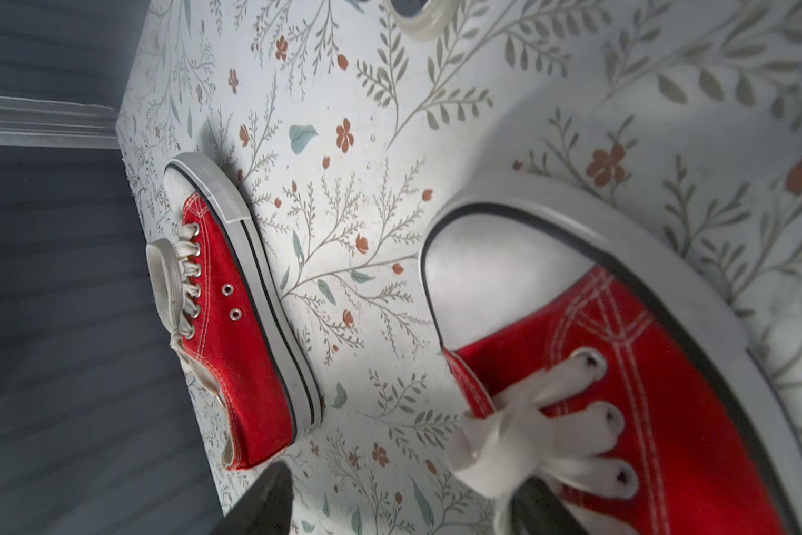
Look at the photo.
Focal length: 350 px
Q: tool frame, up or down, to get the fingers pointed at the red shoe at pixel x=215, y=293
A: Down.
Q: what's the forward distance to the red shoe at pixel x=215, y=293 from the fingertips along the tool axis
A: Approximately 171 mm.
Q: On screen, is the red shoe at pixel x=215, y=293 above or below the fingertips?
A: Above.
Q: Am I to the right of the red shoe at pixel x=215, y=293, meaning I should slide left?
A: yes
